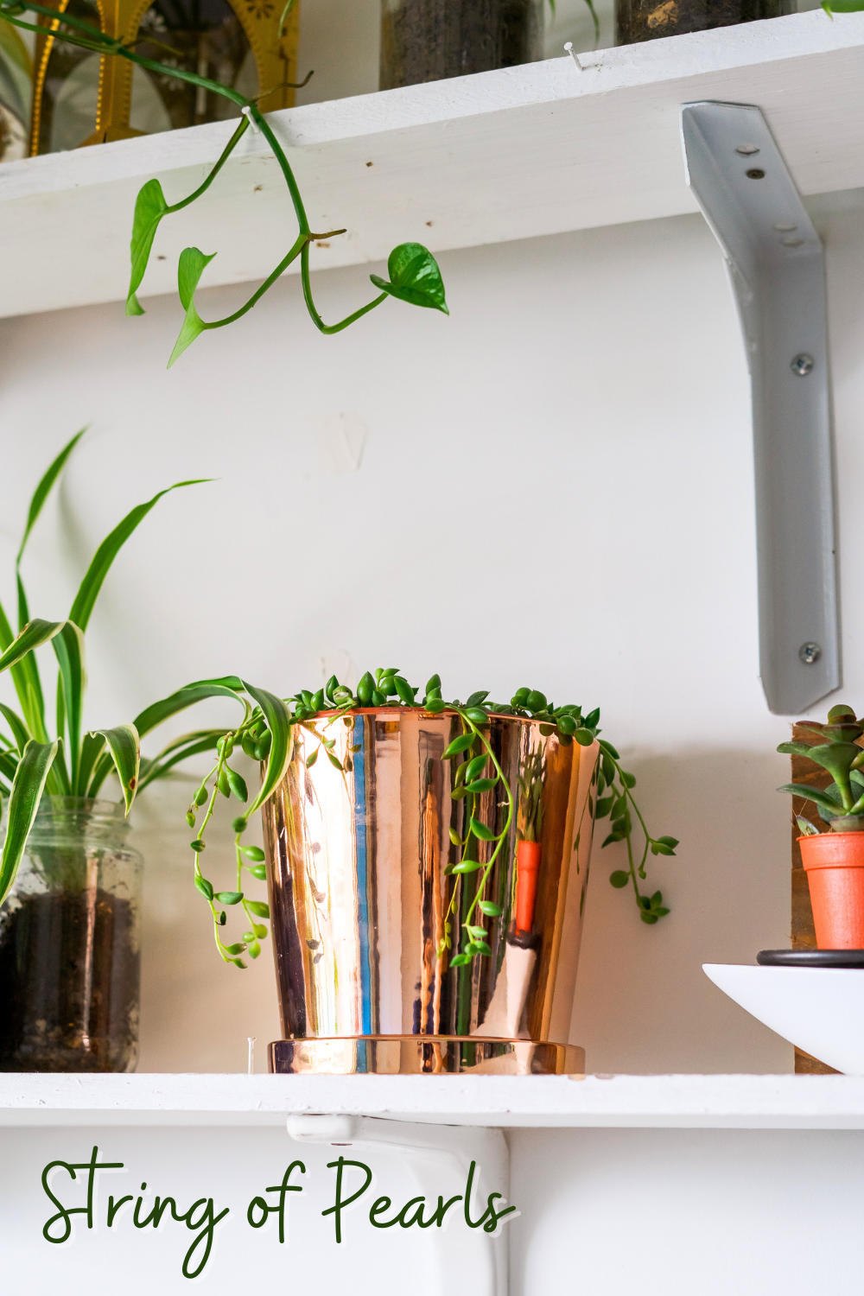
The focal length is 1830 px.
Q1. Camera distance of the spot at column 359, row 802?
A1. Roughly 719 mm.

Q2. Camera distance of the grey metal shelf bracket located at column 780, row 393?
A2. Roughly 826 mm.

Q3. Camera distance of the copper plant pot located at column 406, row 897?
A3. Roughly 711 mm.

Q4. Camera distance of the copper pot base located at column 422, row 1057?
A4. Roughly 695 mm.

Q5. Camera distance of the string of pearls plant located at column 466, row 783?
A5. Roughly 711 mm.

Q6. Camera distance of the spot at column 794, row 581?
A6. Roughly 811 mm.

